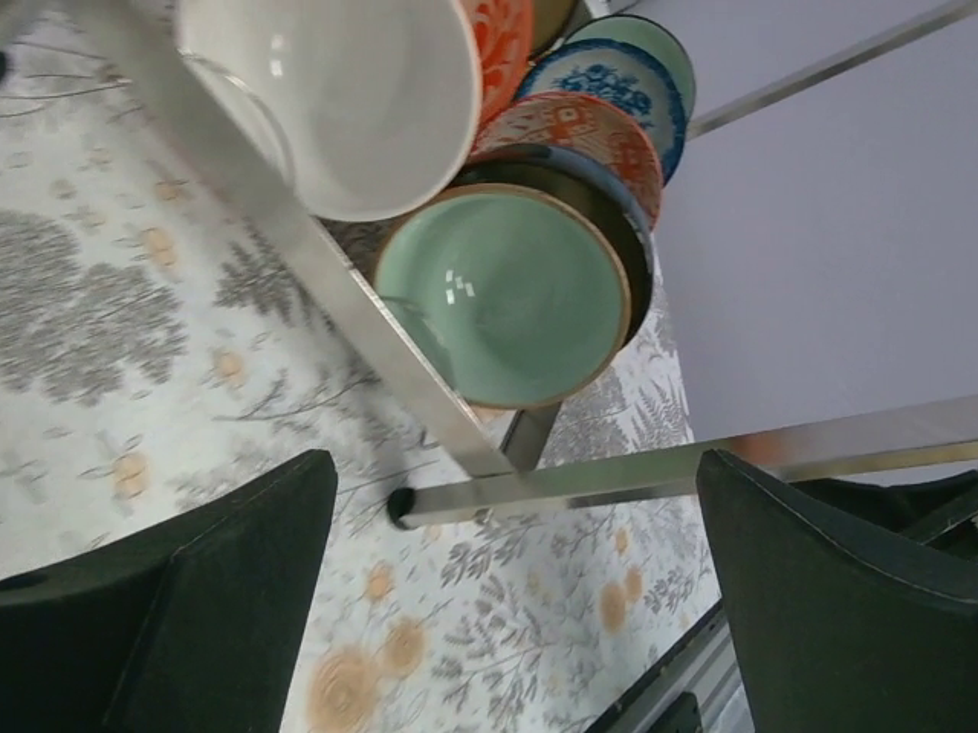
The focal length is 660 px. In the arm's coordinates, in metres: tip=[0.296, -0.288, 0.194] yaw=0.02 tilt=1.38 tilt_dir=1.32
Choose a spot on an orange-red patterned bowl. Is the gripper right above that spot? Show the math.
Orange-red patterned bowl: pixel (495, 46)
Going straight down, the gripper lands at: (133, 521)
Error right in the image ≈ 0.058 m
Error up in the image ≈ 0.211 m
Image right, in the arm's axes = (cos(yaw), sin(yaw)) = (cos(0.02), sin(0.02)) = (1.000, 0.020)
Image up, in the arm's axes = (-sin(yaw), cos(yaw)) = (-0.020, 1.000)
Move = error right × image right + error up × image up = 0.058 × (1.000, 0.020) + 0.211 × (-0.020, 1.000) = (0.054, 0.212) m
Goal = tip + move = (0.296, -0.288) + (0.054, 0.212) = (0.350, -0.076) m
Length of the move = √(0.054² + 0.212²) = 0.219 m
Lined up (within 0.02 m)? 0.219 ≥ 0.02, so no
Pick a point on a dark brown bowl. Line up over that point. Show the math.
Dark brown bowl: pixel (527, 174)
Going straight down, the gripper lands at: (133, 521)
Error right in the image ≈ 0.074 m
Error up in the image ≈ 0.147 m
Image right, in the arm's axes = (cos(yaw), sin(yaw)) = (cos(0.02), sin(0.02)) = (1.000, 0.020)
Image up, in the arm's axes = (-sin(yaw), cos(yaw)) = (-0.020, 1.000)
Move = error right × image right + error up × image up = 0.074 × (1.000, 0.020) + 0.147 × (-0.020, 1.000) = (0.071, 0.148) m
Goal = tip + move = (0.296, -0.288) + (0.071, 0.148) = (0.367, -0.140) m
Length of the move = √(0.071² + 0.148²) = 0.164 m
Lined up before moving (within 0.02 m)? 0.164 ≥ 0.02, so no
